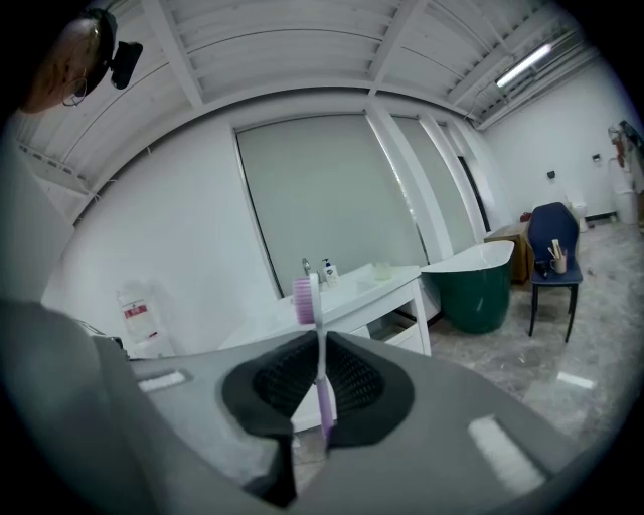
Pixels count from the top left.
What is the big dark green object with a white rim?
It appears to be a freestanding bathtub.
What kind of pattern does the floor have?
The floor has a marbled pattern with pale veins and patches on grey.
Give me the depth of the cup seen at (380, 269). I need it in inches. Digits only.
31.7
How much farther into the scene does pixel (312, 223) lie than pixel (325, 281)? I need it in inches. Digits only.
7.5
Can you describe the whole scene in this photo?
A gripper holds up an upright brush in a bright room with white walls and a white beamed ceiling. Beyond it are a white counter with a faucet and a pump bottle, a tub, and a chair with some items on its seat. Large covered windows line the wall behind them.
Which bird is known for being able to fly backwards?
The hummingbird
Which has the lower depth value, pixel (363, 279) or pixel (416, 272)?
pixel (416, 272)
